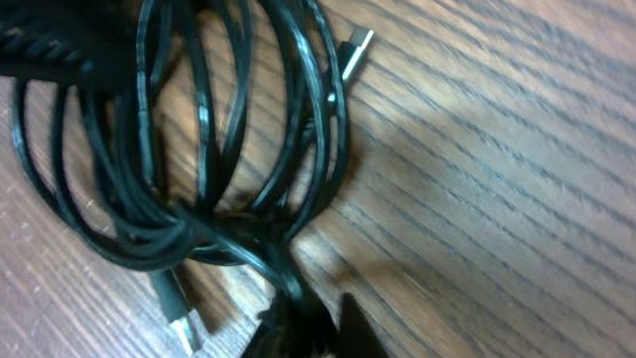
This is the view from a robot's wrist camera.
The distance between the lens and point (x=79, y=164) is 16 cm.
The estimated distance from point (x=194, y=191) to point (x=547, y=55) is 13 cm.
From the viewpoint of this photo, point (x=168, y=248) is 13 cm away.
